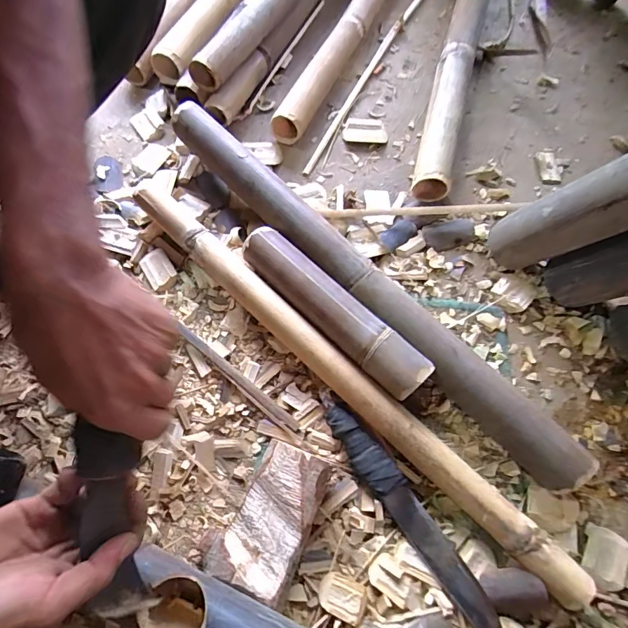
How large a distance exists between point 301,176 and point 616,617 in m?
0.626

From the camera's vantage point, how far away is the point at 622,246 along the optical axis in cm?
48.3

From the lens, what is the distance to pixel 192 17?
0.674 meters

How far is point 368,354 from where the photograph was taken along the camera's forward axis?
460mm

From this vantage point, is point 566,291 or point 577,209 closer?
point 577,209

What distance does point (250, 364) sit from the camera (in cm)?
50.5

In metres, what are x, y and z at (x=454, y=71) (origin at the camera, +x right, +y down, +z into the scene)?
(0.203, -0.360, 0.663)

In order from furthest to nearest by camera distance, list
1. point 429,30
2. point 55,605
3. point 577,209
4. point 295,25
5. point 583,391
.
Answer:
point 429,30
point 295,25
point 583,391
point 577,209
point 55,605

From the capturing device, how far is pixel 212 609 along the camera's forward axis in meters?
0.332

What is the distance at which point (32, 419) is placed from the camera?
0.461 meters

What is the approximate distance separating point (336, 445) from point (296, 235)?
0.258m

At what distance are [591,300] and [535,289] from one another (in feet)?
0.197

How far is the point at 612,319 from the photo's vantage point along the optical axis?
55.3 cm

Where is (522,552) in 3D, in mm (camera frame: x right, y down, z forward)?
(196, 229, 421)

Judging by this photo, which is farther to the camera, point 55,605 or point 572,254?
point 572,254

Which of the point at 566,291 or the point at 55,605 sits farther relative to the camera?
the point at 566,291

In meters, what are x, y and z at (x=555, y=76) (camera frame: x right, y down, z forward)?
(0.385, -0.384, 0.740)

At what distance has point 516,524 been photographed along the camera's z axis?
0.426m

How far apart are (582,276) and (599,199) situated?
100mm

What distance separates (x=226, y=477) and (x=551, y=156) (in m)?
0.645

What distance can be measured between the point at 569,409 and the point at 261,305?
14.98 inches

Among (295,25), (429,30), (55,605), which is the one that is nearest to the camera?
(55,605)

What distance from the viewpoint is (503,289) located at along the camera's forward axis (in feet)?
1.882
